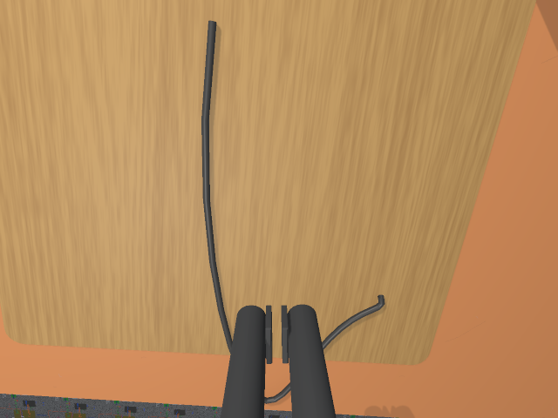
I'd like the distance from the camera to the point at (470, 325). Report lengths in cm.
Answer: 27 centimeters.
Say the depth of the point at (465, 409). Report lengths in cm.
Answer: 29 centimeters.
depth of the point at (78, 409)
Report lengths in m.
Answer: 1.34 meters.
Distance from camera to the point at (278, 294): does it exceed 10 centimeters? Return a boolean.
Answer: True
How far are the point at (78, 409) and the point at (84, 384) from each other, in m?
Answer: 1.41 meters.
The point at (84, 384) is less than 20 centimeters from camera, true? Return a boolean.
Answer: False
